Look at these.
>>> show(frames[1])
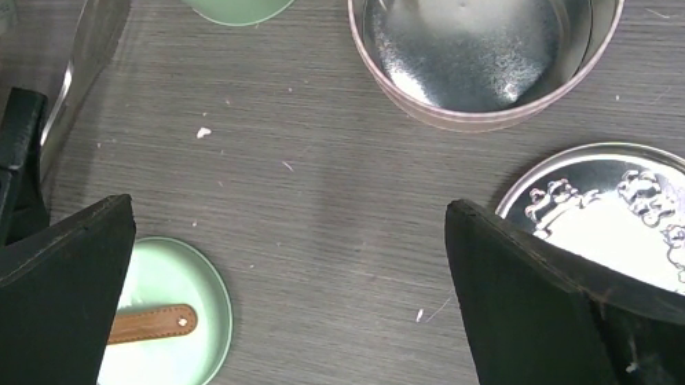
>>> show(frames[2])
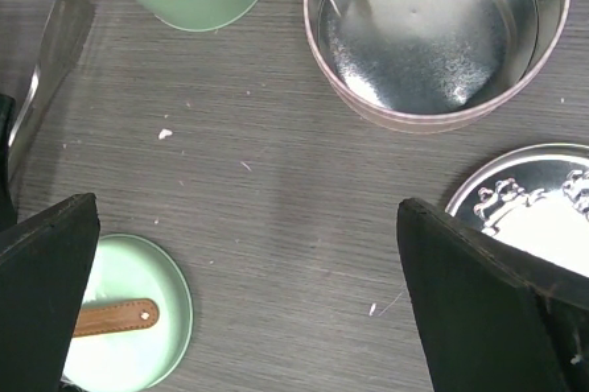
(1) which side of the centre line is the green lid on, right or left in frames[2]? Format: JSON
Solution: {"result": "left"}
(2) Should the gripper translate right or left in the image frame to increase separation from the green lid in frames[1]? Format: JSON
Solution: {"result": "right"}
